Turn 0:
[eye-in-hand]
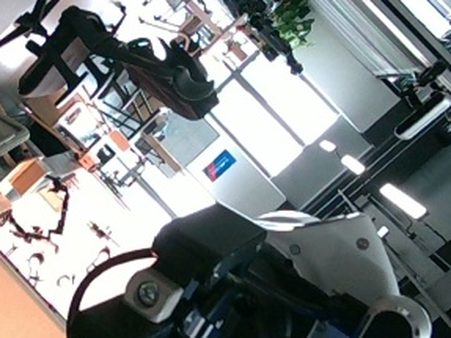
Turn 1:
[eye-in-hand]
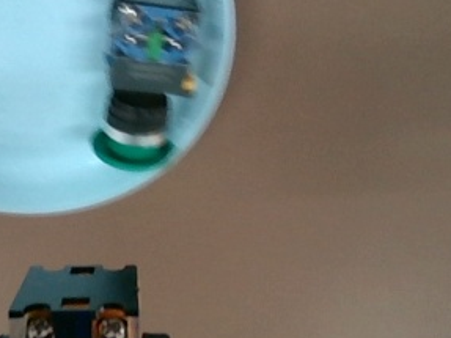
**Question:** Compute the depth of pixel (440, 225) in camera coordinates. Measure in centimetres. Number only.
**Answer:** 36.7

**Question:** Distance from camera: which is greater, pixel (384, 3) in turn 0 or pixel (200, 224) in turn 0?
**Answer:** pixel (384, 3) in turn 0

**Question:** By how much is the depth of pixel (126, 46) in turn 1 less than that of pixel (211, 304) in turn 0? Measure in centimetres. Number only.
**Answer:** 8.5

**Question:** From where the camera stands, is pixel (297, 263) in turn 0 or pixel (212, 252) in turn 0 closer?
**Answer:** pixel (212, 252) in turn 0

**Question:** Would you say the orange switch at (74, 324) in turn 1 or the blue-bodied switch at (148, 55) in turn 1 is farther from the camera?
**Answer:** blue-bodied switch

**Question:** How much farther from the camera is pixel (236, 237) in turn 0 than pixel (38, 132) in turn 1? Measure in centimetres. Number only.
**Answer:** 4.6

